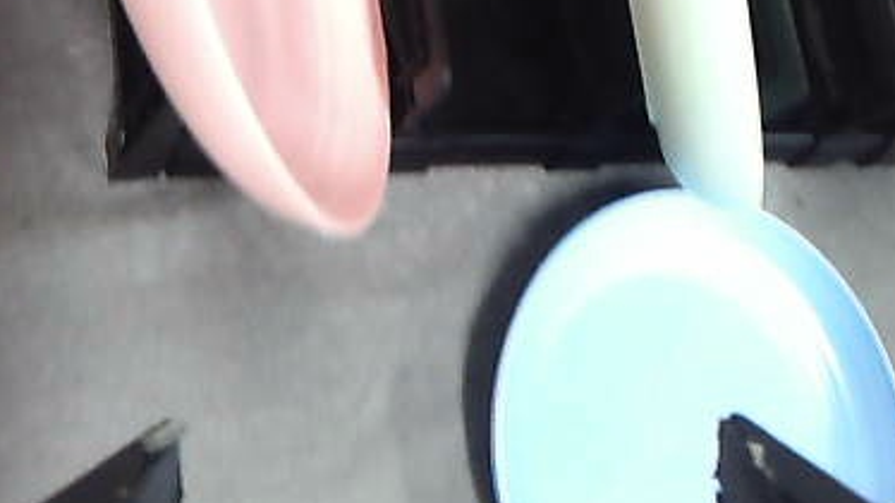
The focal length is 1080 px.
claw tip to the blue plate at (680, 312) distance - 340 millimetres
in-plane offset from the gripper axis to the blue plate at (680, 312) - 94 millimetres right; 133 millimetres down
